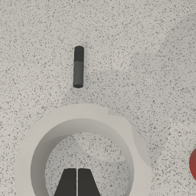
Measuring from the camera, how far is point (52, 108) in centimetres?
25.6

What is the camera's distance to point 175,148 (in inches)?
9.39

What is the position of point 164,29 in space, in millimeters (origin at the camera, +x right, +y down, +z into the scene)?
(70, -73, 283)

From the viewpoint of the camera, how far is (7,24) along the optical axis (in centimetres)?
29.3

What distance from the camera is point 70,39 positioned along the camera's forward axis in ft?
0.929

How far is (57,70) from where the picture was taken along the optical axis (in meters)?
0.270

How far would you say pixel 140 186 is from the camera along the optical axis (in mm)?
182

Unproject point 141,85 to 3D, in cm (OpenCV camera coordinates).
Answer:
(4.3, -1.3, 26.1)

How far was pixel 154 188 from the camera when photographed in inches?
8.94

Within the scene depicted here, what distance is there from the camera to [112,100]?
0.256 meters

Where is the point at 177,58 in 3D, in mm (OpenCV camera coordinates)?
(80, -40, 270)

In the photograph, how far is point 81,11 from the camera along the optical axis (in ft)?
0.971
